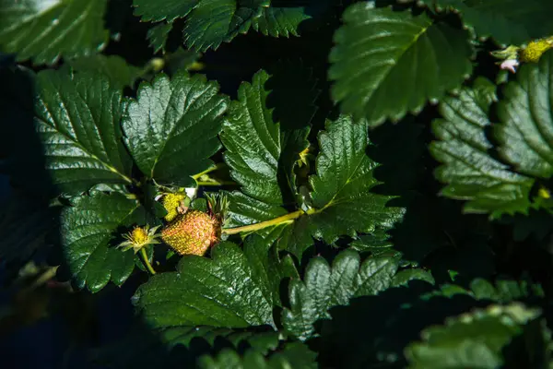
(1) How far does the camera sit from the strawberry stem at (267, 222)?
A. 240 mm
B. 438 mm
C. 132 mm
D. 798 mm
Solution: B. 438 mm
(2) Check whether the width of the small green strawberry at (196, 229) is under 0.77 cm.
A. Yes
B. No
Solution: B. No
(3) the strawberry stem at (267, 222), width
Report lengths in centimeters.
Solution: 0.3 cm
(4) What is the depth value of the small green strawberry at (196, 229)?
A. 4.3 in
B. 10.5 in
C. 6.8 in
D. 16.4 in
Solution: D. 16.4 in
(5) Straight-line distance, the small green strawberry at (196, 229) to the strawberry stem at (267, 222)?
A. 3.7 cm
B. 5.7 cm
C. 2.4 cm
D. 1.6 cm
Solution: A. 3.7 cm
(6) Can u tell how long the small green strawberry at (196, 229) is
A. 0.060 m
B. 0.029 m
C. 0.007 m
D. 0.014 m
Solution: B. 0.029 m
